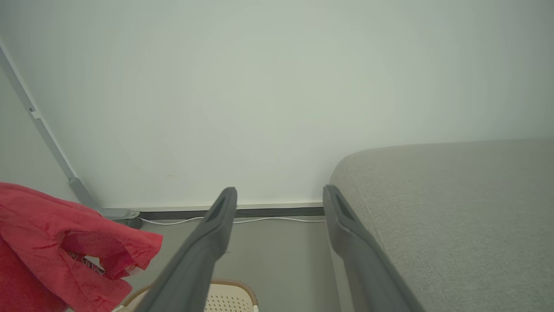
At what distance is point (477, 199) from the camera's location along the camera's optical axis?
1.016 ft

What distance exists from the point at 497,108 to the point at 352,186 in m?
0.572

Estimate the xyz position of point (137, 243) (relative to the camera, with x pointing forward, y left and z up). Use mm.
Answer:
(239, 157, -80)

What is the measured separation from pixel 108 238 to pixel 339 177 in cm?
44.8

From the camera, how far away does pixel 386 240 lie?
30.4 cm

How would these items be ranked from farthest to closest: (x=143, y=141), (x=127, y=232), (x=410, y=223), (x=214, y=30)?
(x=143, y=141), (x=214, y=30), (x=410, y=223), (x=127, y=232)

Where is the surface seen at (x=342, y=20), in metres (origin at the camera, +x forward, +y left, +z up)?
(0.539, -0.167, 0.389)

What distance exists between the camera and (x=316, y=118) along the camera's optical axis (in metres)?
0.675

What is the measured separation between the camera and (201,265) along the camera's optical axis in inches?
2.80

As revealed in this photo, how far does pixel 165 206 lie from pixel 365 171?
2.653ft

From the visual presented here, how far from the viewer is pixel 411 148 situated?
0.512m

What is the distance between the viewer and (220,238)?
0.086 m

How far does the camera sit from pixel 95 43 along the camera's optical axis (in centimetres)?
60.0

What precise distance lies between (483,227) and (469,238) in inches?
1.16

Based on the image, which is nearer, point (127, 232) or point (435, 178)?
point (127, 232)

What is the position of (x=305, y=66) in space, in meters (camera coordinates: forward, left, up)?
(0.601, -0.082, 0.299)

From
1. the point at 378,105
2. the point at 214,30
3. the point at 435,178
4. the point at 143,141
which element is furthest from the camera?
the point at 143,141

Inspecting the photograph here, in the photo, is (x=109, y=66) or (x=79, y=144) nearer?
(x=109, y=66)

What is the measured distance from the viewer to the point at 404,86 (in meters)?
0.607

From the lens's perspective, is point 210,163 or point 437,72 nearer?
point 437,72

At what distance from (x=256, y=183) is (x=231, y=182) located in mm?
97

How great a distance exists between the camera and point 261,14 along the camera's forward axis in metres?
0.546

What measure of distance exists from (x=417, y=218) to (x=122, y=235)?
0.380m
